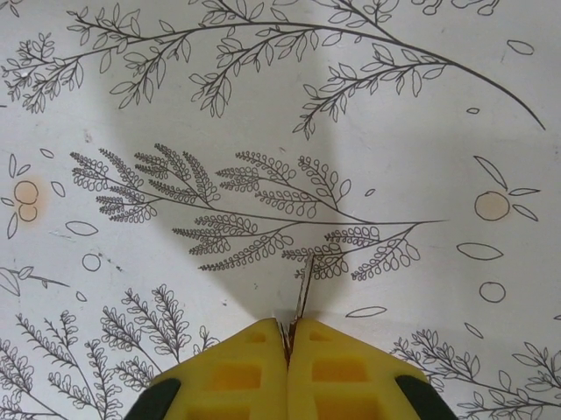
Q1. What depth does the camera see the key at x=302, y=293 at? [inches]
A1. 3.8

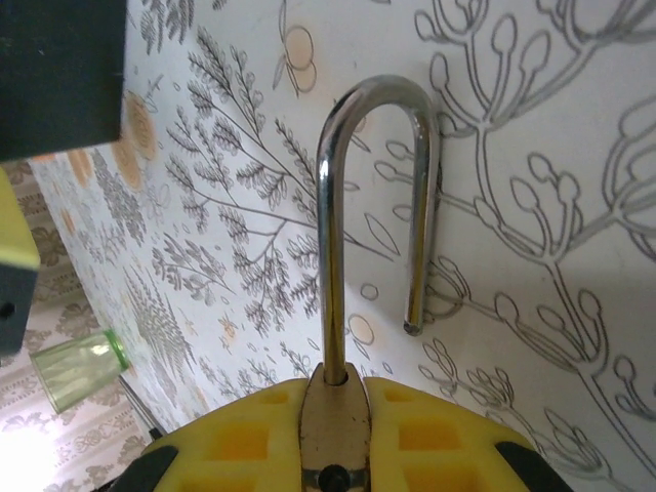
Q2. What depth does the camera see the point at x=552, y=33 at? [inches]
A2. 2.0

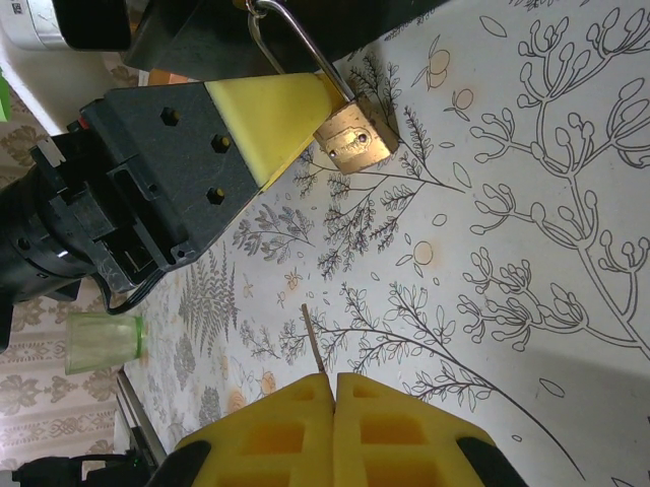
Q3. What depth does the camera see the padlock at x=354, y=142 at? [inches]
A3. 6.3

